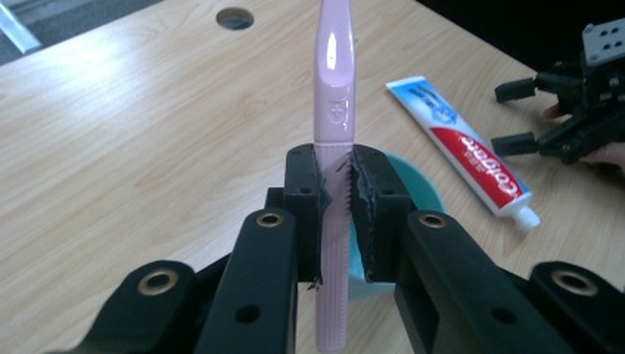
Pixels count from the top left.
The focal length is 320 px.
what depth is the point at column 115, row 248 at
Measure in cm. 25.5 cm
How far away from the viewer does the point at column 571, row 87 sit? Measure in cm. 34.0 cm
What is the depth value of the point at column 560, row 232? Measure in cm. 32.2 cm
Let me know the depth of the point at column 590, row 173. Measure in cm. 36.8 cm
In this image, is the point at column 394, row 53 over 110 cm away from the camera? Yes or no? no
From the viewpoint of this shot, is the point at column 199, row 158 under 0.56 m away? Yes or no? yes
